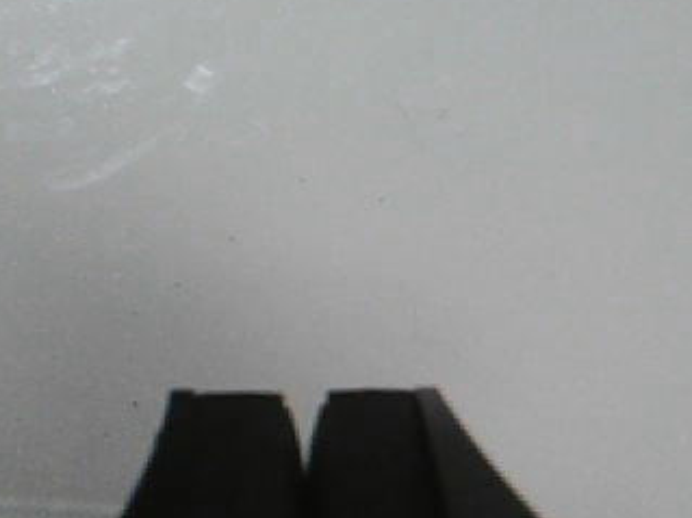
From where the picture was taken, the spot at pixel 365,44 is about 34 cm away.
The camera sees the spot at pixel 261,193 at a depth of 33 cm.
Of the pair the spot at pixel 389,477 and the spot at pixel 77,425, the one farther out is the spot at pixel 77,425.
Looking through the camera, the spot at pixel 300,282 is about 32 cm away.
From where the picture was taken, the spot at pixel 558,120 is about 34 cm away.
From where the picture was taken, the spot at pixel 398,259 is about 33 cm away.
